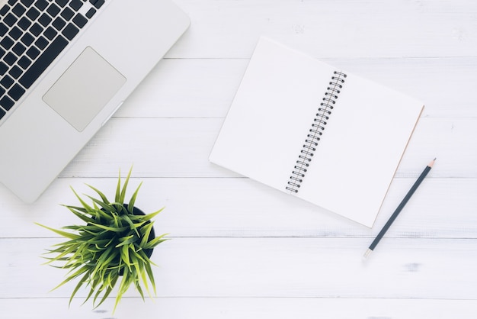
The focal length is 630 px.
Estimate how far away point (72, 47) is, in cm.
93.0
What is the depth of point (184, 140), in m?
0.99
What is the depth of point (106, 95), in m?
0.94
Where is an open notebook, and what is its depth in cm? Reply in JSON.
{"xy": [316, 132], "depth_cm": 97.1}
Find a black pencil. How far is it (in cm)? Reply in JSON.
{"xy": [399, 208], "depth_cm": 96.8}
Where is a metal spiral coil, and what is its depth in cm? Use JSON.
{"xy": [316, 130], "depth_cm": 97.1}
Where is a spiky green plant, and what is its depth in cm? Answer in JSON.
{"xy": [108, 246], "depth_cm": 87.1}
